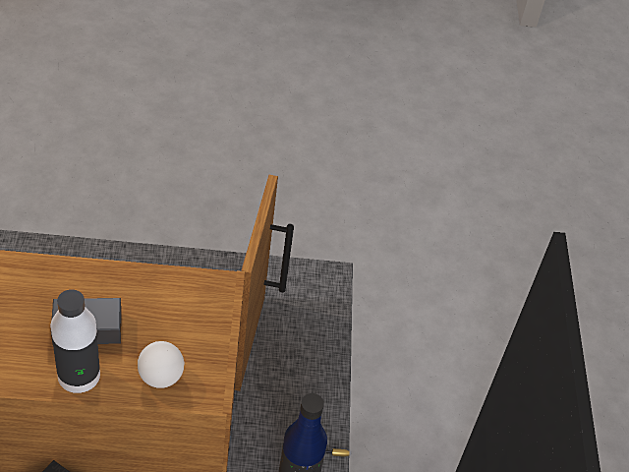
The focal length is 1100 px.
**The ball near <160, 364> — depth? [m] Round it. Use a full sentence.**
Measured from the camera, the ball near <160, 364> is 1.3 meters away.

**Need depth of the bottle near <75, 343> from the camera. [m] Round it. Use a full sentence.**
From where the picture was taken, the bottle near <75, 343> is about 1.3 meters away.

**How far does the bottle near <75, 343> sit from the ball near <160, 364>? [m] Round it. Use a full sentence.**
The estimated distance from the bottle near <75, 343> to the ball near <160, 364> is 0.1 meters.

**Give me the range from the camera to the spot at pixel <299, 457>. [m] Round it. Use a full sentence.**
The spot at pixel <299, 457> sits 1.5 meters from the camera.

**Give me the depth of the spot at pixel <252, 313>. [m] Round it. Use a full sentence.**
Along the camera's viewing axis, the spot at pixel <252, 313> is 1.6 meters out.

